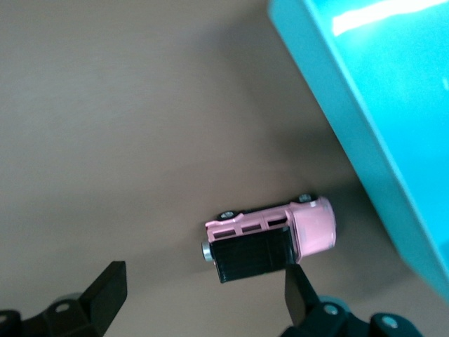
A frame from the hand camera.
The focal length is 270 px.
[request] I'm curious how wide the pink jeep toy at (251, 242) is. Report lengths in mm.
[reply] roughly 58mm
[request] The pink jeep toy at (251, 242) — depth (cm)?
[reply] roughly 24.1cm
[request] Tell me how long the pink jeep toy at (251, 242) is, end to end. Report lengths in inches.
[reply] roughly 5.0in
